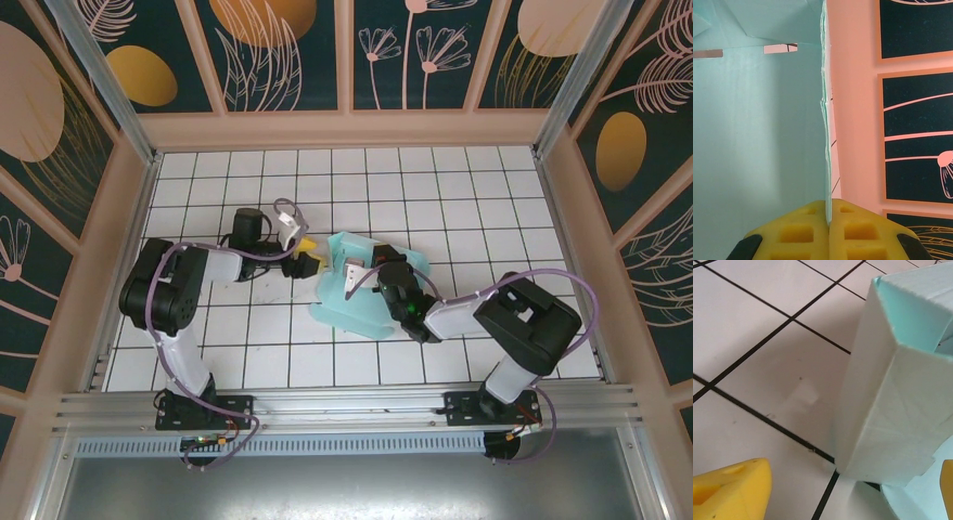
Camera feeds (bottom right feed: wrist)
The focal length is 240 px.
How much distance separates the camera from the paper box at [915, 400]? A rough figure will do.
Maybe 95 millimeters.
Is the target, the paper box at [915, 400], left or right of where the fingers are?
Right, as far as I can tell.
